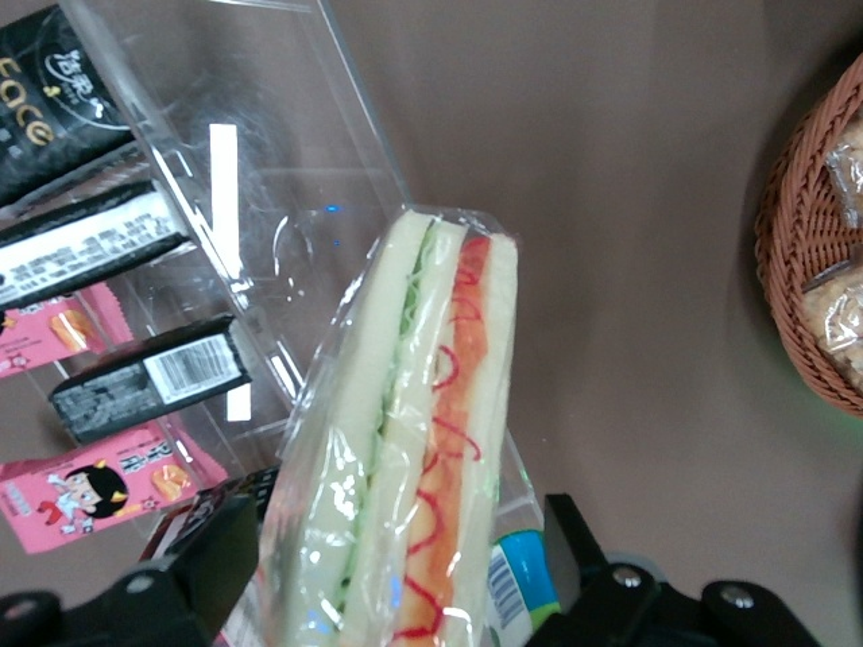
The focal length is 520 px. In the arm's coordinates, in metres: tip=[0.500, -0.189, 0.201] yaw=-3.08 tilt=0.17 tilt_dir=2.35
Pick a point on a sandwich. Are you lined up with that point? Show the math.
Sandwich: pixel (411, 472)
Spot straight below the gripper: (404, 502)
Offset right in the picture ≈ 0.002 m
Offset up in the picture ≈ 0.019 m
Picture right, in the arm's axes = (cos(yaw), sin(yaw)) = (cos(-3.08), sin(-3.08)) = (-0.998, -0.062)
Picture up, in the arm's axes = (-sin(yaw), cos(yaw)) = (0.062, -0.998)
Move = offset right × picture right + offset up × picture up = 0.002 × (-0.998, -0.062) + 0.019 × (0.062, -0.998) = (-0.001, -0.019) m
New position = tip + move = (0.500, -0.189) + (-0.001, -0.019) = (0.499, -0.208) m
Distance to move = √((-0.001)² + (-0.019)²) = 0.019 m
Lined up (within 0.02 m)? 0.019 < 0.02, so yes
